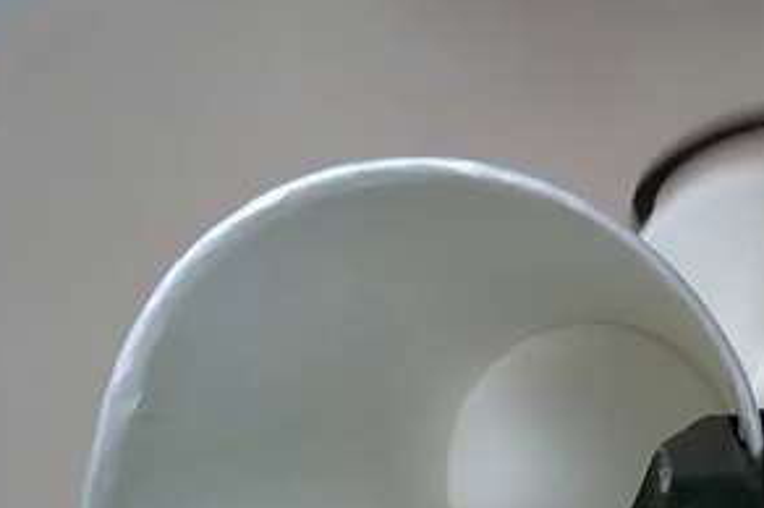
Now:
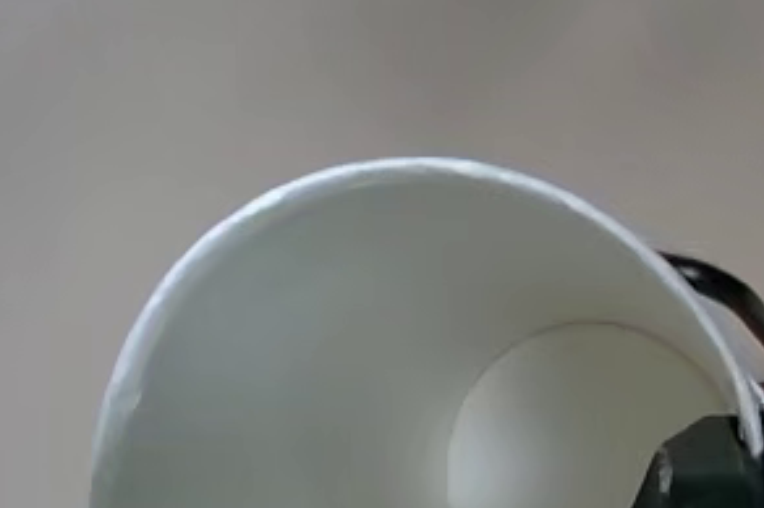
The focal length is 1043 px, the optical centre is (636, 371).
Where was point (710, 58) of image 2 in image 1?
out of view
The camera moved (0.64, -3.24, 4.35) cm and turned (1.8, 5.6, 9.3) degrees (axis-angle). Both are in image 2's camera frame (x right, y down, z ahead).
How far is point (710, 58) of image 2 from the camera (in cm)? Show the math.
In image 1: out of view, so can't triangulate
Estimated depth ≈ 34.7 cm
